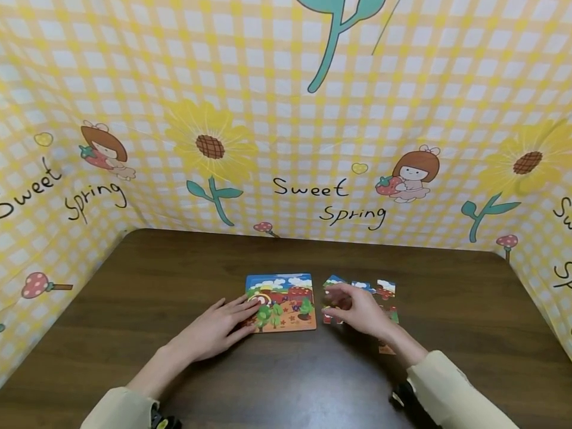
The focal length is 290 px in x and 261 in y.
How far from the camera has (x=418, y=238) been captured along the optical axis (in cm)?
72.8

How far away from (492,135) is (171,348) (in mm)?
671

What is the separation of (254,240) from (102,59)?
509 mm

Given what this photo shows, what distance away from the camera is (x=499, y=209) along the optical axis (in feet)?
2.075

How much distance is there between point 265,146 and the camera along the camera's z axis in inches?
21.26

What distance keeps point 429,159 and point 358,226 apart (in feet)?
0.822

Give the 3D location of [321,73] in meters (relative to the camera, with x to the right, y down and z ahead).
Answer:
(0.054, -0.234, 0.431)

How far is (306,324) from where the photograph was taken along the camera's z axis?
23.08 inches

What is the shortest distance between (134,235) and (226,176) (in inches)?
14.88

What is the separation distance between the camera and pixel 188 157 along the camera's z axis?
620 millimetres

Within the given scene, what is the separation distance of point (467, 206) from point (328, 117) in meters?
0.406

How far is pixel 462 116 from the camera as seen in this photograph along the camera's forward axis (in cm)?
48.0

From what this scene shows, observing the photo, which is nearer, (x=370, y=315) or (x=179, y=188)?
(x=370, y=315)

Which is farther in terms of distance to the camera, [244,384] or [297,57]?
[244,384]

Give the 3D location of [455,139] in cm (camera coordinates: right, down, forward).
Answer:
(31.3, -15.5, 51.0)

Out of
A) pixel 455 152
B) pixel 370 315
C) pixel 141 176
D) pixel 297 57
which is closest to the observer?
pixel 297 57

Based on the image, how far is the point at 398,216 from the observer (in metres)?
0.676

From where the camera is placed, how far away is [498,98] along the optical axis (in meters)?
0.448

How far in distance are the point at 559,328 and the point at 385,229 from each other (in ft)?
1.360

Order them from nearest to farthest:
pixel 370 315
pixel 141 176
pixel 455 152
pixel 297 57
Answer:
pixel 297 57
pixel 370 315
pixel 455 152
pixel 141 176

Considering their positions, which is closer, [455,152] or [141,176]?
[455,152]

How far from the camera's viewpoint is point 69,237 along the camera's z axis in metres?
0.654

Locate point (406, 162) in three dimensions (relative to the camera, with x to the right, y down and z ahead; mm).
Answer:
(243, -117, 563)
